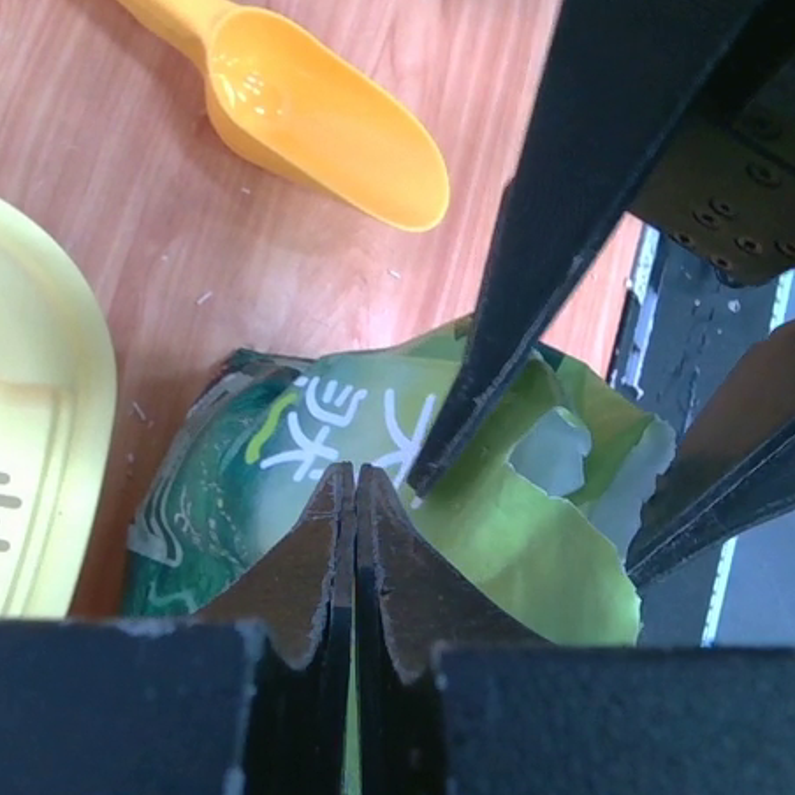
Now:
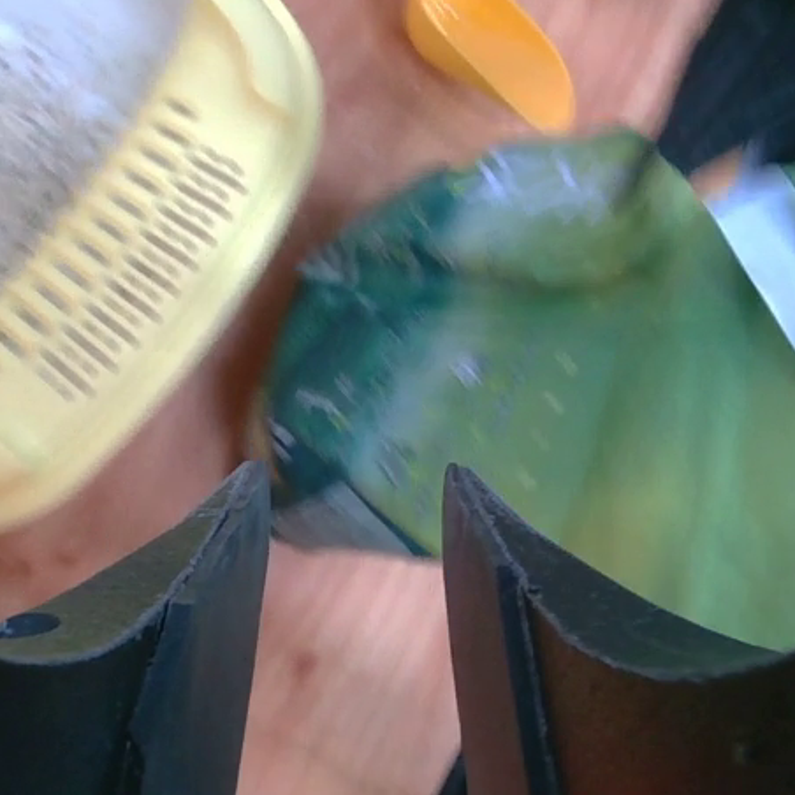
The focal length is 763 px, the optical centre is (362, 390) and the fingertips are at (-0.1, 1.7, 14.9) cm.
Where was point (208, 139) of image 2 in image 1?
out of view
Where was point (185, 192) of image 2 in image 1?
out of view
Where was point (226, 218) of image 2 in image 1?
[3, 551]
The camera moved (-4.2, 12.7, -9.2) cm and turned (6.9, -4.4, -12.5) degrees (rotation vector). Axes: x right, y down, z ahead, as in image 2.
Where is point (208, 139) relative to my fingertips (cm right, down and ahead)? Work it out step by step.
Same point in image 1: out of view, so can't triangulate
Depth by eye ≈ 32.1 cm
Right of the camera = (x - centre x) · depth / focal length = (208 - 362) · 32.1 / 763 = -6.5 cm
Down from the camera = (y - centre y) · depth / focal length = (139 - 390) · 32.1 / 763 = -10.6 cm
Offset = (right, down, depth) - fingertips = (-6.5, -10.6, 32.1) - (-0.1, 1.7, 14.9) = (-6.4, -12.3, 17.2) cm
Between the fingers? no
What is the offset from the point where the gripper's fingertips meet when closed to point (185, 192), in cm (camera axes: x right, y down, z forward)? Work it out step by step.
Same point in image 1: out of view, so can't triangulate
Depth by eye ≈ 32.0 cm
Right of the camera = (x - centre x) · depth / focal length = (185 - 362) · 32.0 / 763 = -7.4 cm
Down from the camera = (y - centre y) · depth / focal length = (192 - 390) · 32.0 / 763 = -8.3 cm
Offset = (right, down, depth) - fingertips = (-7.4, -8.3, 32.0) - (-0.1, 1.7, 14.9) = (-7.3, -10.0, 17.1) cm
Between the fingers? no
